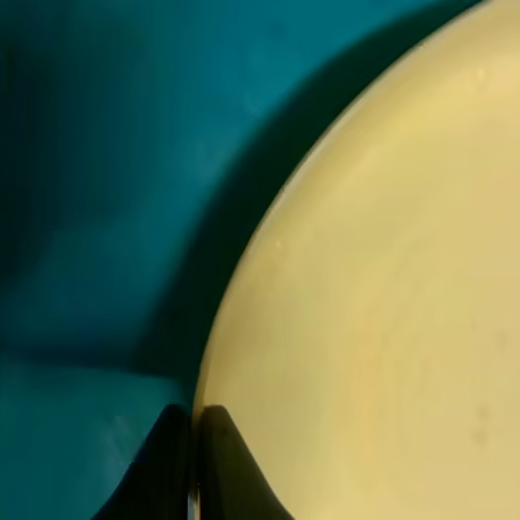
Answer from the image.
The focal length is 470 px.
the plate at pixel [452, 260] left-right relation to gripper: Right.
the tray at pixel [64, 217] left-right relation to gripper: Left.
TCP to the tray at pixel [64, 217] along tool axis: 19 millimeters.
vertical gripper jog to the tray at pixel [64, 217] in wrist frame: 38 millimeters up.
